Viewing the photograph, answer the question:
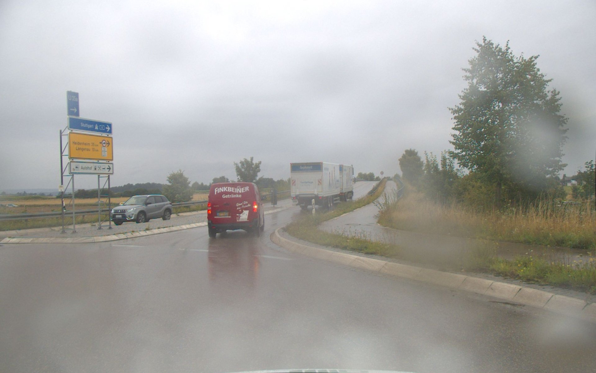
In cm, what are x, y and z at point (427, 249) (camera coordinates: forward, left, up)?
(962, -240, -121)

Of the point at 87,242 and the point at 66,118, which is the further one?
the point at 66,118

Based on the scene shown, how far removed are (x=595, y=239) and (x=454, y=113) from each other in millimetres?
8723

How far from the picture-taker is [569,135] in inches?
645

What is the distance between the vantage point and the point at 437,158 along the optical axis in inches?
1312

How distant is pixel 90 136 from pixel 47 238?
437 centimetres

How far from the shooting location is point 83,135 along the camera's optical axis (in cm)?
1986

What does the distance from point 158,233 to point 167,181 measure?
2936 centimetres

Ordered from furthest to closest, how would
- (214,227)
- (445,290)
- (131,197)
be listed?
(131,197) → (214,227) → (445,290)

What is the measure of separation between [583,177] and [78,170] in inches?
769

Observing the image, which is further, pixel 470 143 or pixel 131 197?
pixel 131 197

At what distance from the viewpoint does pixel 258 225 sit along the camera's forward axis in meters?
17.4

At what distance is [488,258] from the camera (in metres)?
8.56

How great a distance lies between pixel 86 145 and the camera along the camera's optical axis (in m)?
20.0

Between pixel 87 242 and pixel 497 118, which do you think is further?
pixel 497 118

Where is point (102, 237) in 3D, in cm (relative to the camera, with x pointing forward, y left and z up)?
(1766, 707, -183)

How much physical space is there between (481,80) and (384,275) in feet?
33.6

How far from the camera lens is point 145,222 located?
2576 centimetres

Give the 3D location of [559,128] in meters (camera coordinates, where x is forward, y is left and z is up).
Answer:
(17.13, -8.78, 1.77)

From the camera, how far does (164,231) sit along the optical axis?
70.5 feet

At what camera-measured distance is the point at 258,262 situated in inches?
689

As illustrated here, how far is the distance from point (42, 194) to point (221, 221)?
7497mm

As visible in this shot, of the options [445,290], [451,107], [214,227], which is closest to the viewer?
[445,290]
